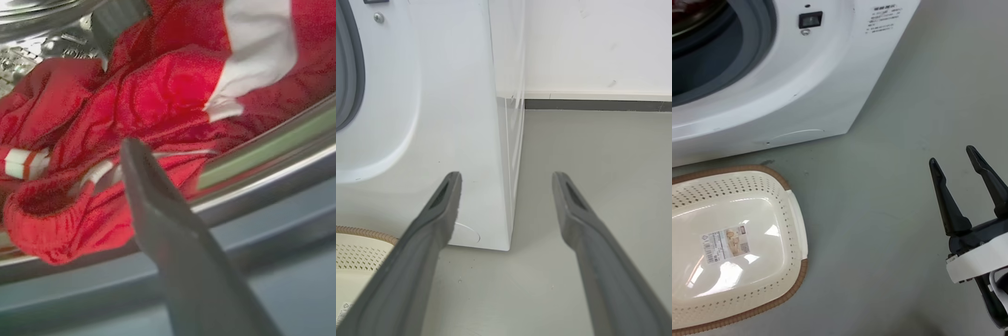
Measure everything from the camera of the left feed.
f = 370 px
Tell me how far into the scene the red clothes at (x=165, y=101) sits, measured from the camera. Around 20.8 cm.
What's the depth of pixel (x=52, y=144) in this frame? Around 19.6 cm.
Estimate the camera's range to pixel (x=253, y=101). Around 21.9 cm.
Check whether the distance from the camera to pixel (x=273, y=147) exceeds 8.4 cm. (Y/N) Y.
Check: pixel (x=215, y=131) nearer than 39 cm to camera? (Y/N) Y.
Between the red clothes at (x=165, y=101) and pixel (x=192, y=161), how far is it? Around 3.7 cm.
